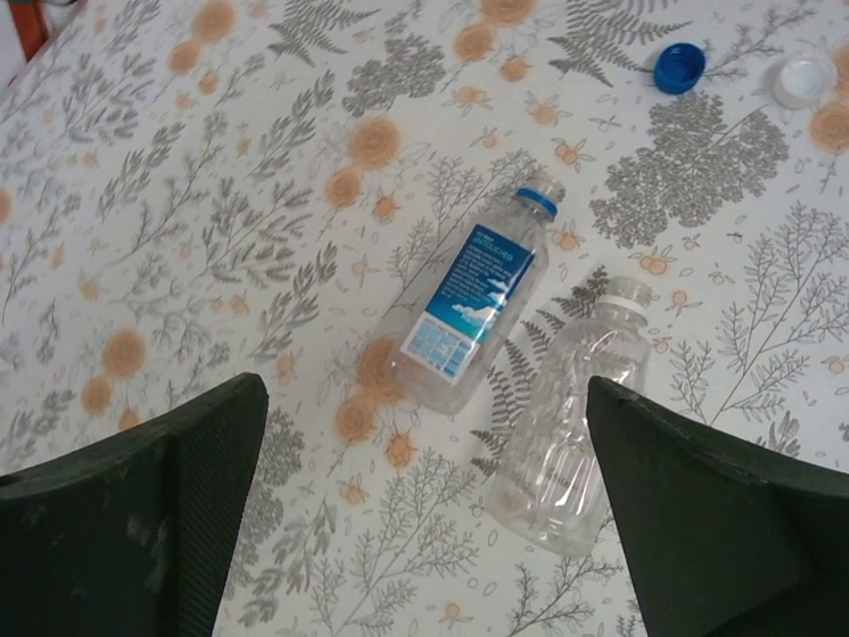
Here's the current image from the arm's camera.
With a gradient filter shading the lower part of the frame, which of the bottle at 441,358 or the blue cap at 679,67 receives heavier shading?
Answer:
The bottle
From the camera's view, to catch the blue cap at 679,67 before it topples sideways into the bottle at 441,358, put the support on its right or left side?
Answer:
Left
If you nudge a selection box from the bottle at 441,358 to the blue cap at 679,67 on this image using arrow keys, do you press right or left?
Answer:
Right
